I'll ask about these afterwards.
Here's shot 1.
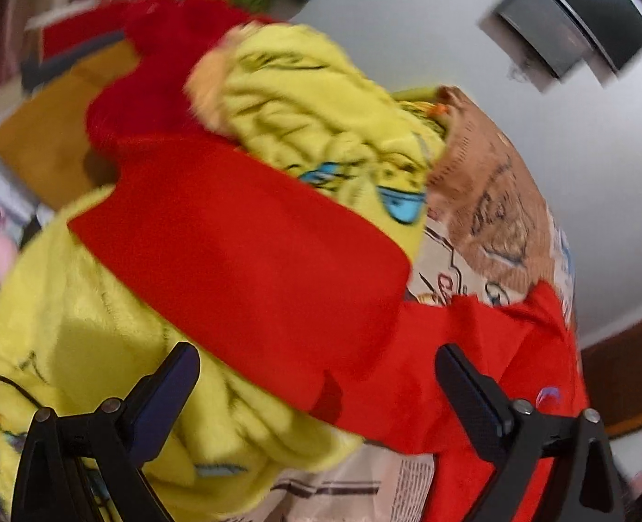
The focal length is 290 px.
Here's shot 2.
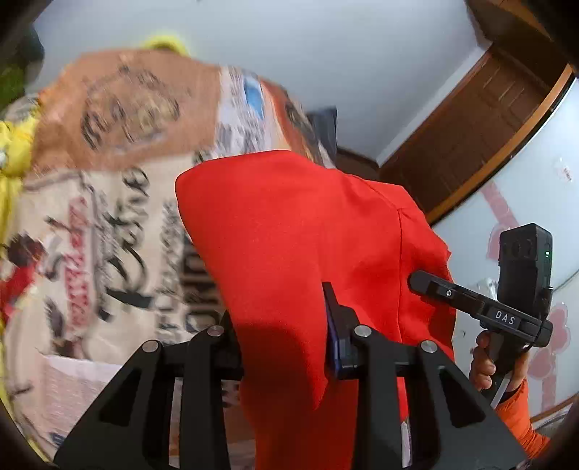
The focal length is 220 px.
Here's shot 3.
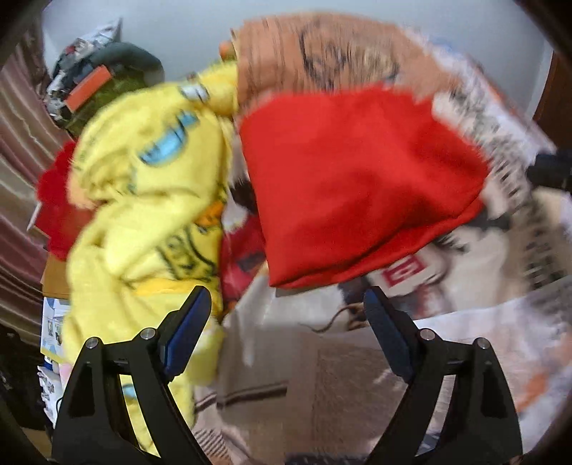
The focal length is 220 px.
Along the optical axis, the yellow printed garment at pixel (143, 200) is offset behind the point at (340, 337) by 2.2 cm.
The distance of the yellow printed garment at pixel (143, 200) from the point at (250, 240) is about 10.8 cm.
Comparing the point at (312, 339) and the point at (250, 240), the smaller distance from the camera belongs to the point at (312, 339).
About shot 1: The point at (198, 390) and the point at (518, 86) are 143.1 cm apart.
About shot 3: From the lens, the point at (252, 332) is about 15.3 cm away.
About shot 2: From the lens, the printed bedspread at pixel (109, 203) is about 28.6 cm away.
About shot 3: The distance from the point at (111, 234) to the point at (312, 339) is 19.8 cm.
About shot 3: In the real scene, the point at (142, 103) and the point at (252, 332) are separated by 29.1 cm, point to point.
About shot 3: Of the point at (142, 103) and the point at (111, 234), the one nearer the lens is the point at (111, 234).
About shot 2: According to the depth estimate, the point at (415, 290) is 16.8 cm from the camera.
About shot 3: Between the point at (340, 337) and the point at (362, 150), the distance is 15.0 cm.
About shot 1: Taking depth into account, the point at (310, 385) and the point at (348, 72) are 28.6 cm apart.
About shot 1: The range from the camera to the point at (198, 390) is 12.6 cm.
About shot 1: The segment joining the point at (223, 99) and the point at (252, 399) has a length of 21.5 cm.
